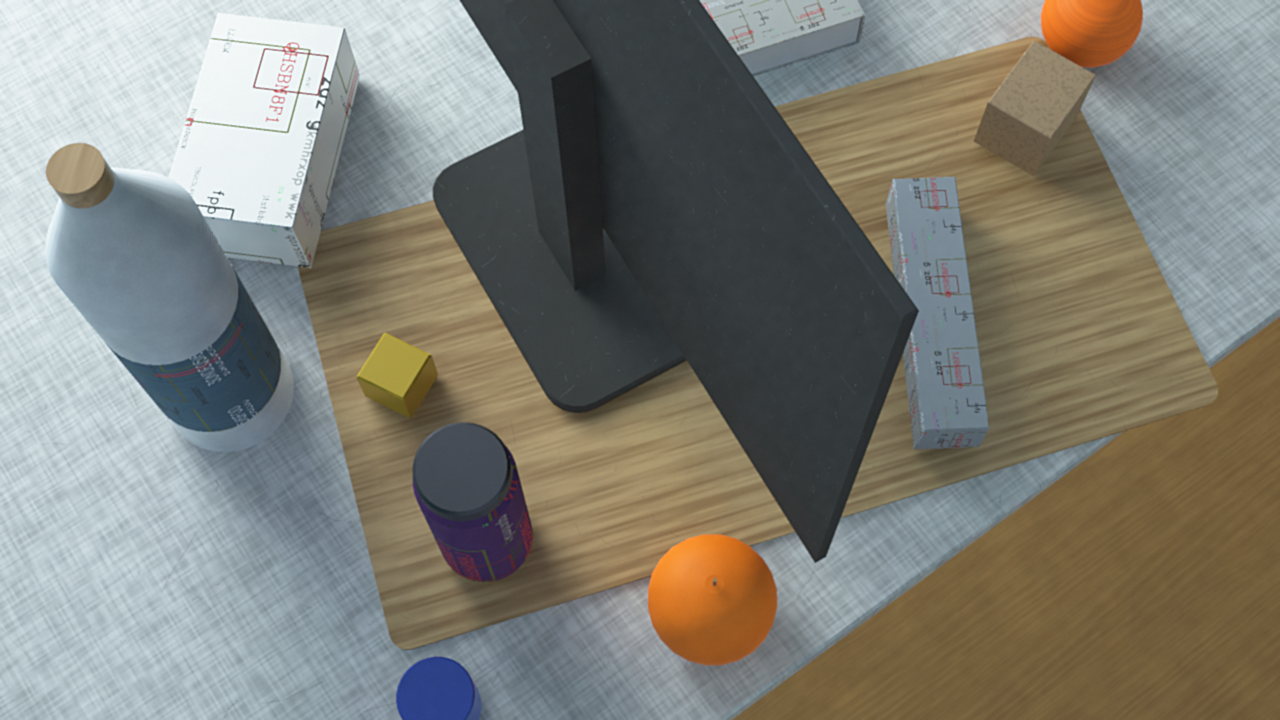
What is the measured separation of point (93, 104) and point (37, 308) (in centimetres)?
17.2

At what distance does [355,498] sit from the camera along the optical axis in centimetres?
103.3

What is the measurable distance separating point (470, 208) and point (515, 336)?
0.353 ft

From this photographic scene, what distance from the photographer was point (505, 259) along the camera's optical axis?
3.581 feet

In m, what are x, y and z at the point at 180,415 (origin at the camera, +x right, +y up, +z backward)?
(-0.298, -0.036, -0.989)

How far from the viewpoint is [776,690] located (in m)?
1.768

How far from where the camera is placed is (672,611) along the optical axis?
937mm

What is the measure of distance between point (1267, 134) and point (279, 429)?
75.5cm

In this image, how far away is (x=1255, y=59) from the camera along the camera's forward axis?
45.91 inches

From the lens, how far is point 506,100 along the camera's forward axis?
3.801 ft

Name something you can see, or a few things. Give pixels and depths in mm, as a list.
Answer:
- jar (473,501): 877 mm
- box (941,316): 1040 mm

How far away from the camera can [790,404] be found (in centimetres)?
81.2

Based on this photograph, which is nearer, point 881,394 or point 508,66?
point 881,394

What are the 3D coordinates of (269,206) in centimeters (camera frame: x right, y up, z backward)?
(-25.5, 10.6, -105.1)

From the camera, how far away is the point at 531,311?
107.5cm

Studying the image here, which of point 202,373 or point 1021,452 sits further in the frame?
point 1021,452

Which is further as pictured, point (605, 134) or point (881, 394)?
point (605, 134)

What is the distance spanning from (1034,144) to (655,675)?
1.516ft
